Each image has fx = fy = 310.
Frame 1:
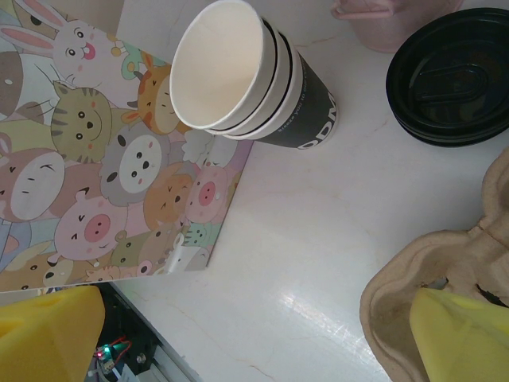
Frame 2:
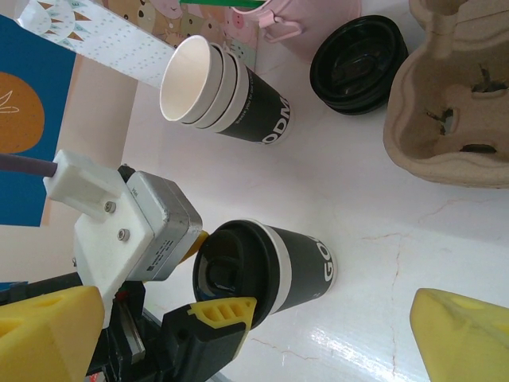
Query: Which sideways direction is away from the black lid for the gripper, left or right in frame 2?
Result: left
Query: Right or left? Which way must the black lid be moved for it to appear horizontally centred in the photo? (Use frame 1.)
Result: left
